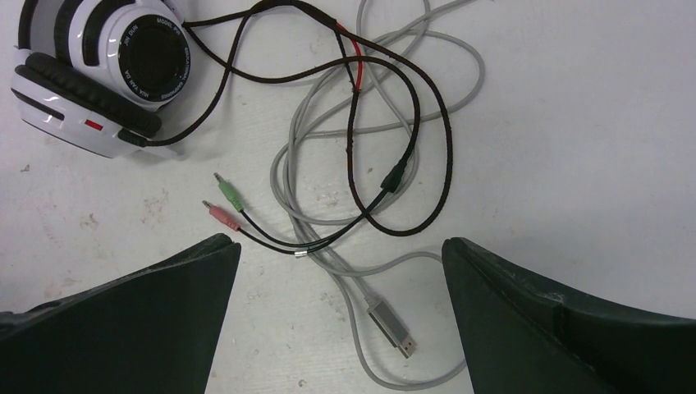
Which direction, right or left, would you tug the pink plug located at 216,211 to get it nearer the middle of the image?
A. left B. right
B

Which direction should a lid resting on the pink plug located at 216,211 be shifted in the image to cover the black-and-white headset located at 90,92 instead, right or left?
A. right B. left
B

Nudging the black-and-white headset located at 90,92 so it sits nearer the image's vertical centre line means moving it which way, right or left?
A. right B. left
A

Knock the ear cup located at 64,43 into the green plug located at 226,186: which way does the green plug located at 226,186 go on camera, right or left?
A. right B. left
A

